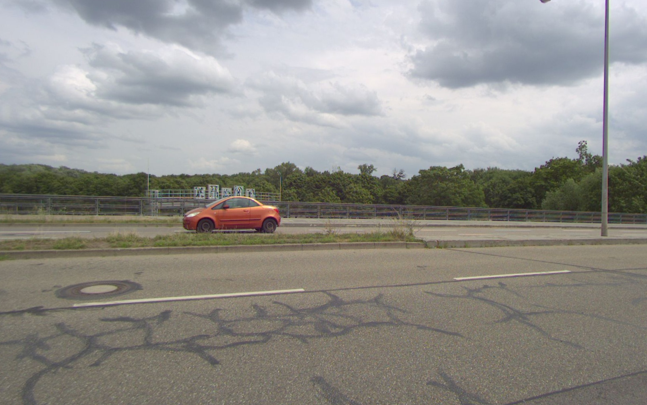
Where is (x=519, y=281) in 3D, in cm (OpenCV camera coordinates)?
(345, 133, 693)

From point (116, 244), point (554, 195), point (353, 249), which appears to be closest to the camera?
point (116, 244)

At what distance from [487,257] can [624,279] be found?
269 centimetres

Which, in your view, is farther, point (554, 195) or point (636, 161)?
point (554, 195)

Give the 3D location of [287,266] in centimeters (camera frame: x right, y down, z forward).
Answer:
(-70, 117, 768)

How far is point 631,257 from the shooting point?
1032cm

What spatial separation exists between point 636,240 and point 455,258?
33.6 feet

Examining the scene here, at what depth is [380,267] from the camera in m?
7.84

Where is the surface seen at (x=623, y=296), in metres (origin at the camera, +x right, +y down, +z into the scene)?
(4.70, 1.41, 6.15)

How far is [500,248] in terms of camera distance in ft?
36.5

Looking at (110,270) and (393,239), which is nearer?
(110,270)

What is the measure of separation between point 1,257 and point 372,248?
761cm

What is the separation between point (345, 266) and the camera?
7.73 metres

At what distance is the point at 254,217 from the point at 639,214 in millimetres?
47870

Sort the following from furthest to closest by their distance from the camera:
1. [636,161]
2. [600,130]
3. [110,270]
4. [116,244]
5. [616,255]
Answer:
1. [636,161]
2. [600,130]
3. [616,255]
4. [116,244]
5. [110,270]

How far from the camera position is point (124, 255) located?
8.05 m

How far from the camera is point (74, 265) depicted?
23.0 ft

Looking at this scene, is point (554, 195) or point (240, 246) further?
point (554, 195)

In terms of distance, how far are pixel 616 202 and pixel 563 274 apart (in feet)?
167

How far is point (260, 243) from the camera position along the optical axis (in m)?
9.36

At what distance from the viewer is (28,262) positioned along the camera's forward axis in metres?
7.27

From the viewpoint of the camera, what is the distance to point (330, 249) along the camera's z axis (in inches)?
382

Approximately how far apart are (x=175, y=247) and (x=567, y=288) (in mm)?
7495
